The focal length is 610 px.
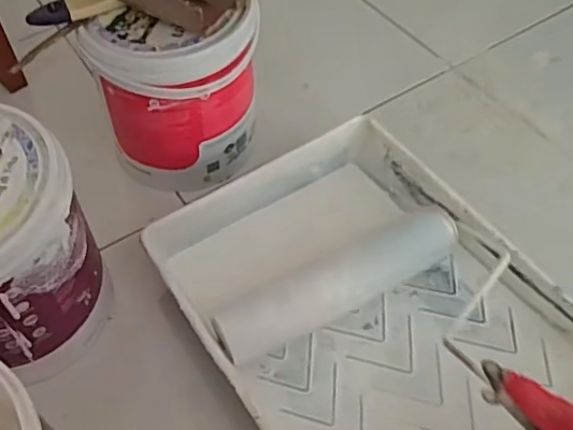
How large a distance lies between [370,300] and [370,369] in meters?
0.069

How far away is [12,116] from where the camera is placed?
0.481m

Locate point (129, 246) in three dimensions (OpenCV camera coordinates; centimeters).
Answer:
(-16.7, 3.3, 63.1)

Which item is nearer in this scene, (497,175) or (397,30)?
(497,175)

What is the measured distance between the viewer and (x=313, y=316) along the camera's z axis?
0.540 metres

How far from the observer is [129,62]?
54.4 cm

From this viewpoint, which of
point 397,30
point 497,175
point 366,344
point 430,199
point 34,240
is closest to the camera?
point 34,240

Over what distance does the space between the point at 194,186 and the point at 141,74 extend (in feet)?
0.579

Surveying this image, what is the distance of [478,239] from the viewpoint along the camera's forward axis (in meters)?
0.596

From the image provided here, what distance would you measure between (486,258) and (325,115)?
0.275 metres

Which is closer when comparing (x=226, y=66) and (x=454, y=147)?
(x=226, y=66)

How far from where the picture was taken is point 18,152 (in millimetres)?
459

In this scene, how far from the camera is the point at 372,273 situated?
1.995 ft

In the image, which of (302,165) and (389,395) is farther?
(302,165)

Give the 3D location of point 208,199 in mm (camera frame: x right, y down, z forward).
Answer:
(-84, -17, 635)

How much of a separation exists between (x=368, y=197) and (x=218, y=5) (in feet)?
0.889

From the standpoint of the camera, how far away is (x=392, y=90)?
792 millimetres

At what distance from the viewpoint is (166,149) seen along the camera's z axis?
62.7 cm

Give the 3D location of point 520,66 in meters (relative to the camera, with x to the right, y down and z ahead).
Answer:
(0.294, -0.191, 0.813)

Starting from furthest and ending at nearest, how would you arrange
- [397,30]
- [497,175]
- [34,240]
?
[397,30] > [497,175] > [34,240]

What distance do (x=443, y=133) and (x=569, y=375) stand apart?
12.50 inches

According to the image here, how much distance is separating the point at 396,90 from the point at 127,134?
0.352 metres

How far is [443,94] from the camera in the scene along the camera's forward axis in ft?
2.610
